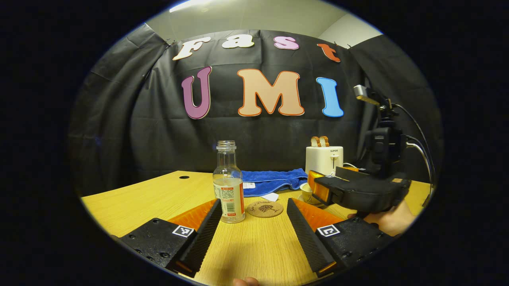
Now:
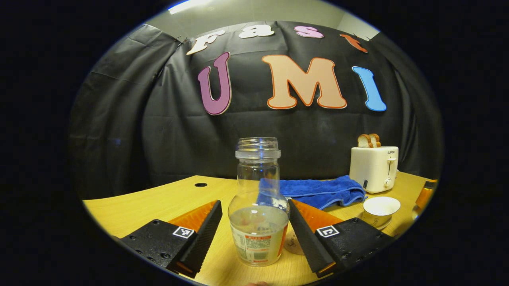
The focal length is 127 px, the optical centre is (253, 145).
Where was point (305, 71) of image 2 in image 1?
[272, 84]
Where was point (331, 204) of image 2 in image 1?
[282, 187]
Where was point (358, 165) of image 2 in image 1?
[310, 160]
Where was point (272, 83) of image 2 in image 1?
[243, 94]
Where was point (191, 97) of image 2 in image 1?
[175, 101]
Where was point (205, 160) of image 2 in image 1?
[186, 157]
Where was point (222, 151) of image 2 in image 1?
[200, 150]
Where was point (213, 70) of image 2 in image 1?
[196, 79]
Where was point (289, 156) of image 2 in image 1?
[255, 153]
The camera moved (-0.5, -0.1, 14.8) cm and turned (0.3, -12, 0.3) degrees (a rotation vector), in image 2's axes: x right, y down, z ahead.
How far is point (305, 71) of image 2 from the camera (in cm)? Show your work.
Same point in image 1: (272, 84)
Lens distortion: too large to triangulate
Depth by eye ≈ 46.9 cm
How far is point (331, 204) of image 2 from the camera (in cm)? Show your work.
Same point in image 1: (282, 187)
Lens distortion: too large to triangulate
Depth by eye ≈ 26.0 cm
